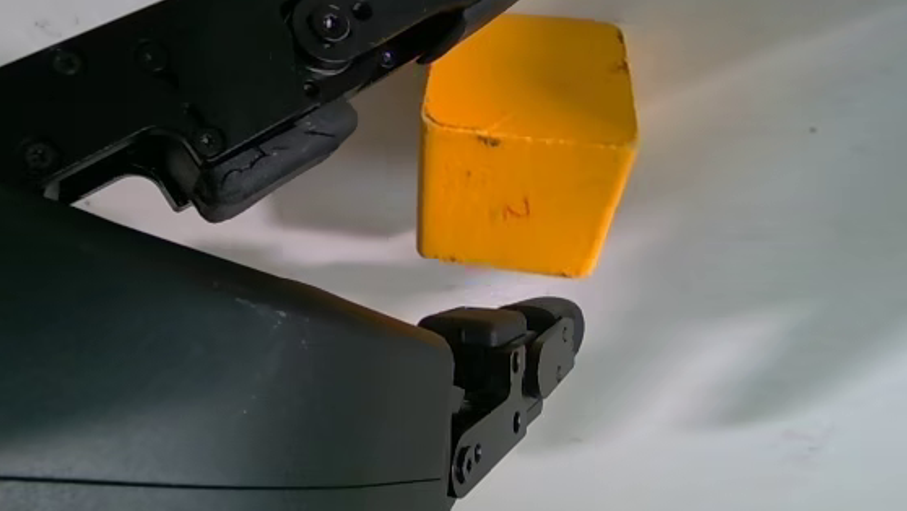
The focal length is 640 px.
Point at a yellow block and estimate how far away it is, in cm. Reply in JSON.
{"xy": [525, 142], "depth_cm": 13.8}
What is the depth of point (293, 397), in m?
0.070
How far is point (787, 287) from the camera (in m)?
0.228
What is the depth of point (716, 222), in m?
0.211
